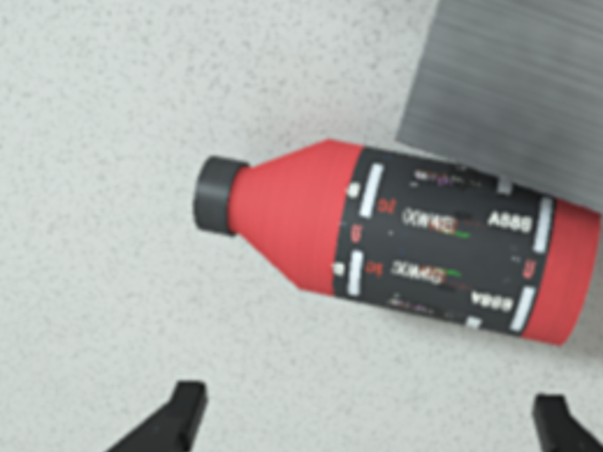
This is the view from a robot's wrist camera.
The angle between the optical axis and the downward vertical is 28°.
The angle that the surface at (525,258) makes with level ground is 24°.
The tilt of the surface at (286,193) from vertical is 44°.
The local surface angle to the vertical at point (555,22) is 90°.
